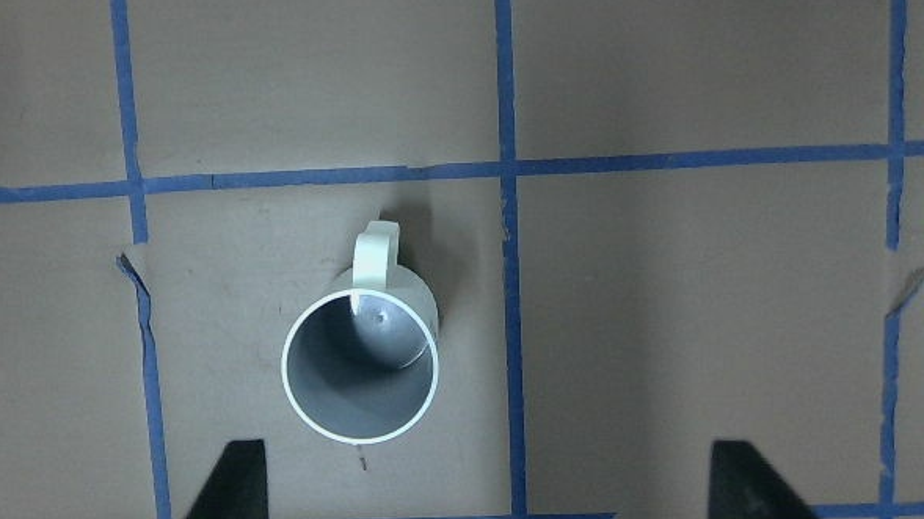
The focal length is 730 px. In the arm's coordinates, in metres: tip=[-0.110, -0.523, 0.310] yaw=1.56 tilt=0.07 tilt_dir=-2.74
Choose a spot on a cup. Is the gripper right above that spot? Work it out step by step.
Cup: at (361, 358)
Going straight down, the gripper lands at: (463, 263)
Gap right in the picture ≈ -0.067 m
Gap up in the picture ≈ -0.061 m
Picture right, in the arm's axes = (cos(yaw), sin(yaw)) = (cos(1.56), sin(1.56)) = (0.011, 1.000)
Picture up, in the arm's axes = (-sin(yaw), cos(yaw)) = (-1.000, 0.011)
Move = gap right × picture right + gap up × picture up = -0.067 × (0.011, 1.000) + (-0.061) × (-1.000, 0.011) = (0.060, -0.068) m
New position = tip + move = (-0.110, -0.523) + (0.060, -0.068) = (-0.050, -0.591) m
Distance to move = √(0.060² + (-0.068)²) = 0.091 m
Lined up (within 0.02 m)? 0.091 ≥ 0.02, so no
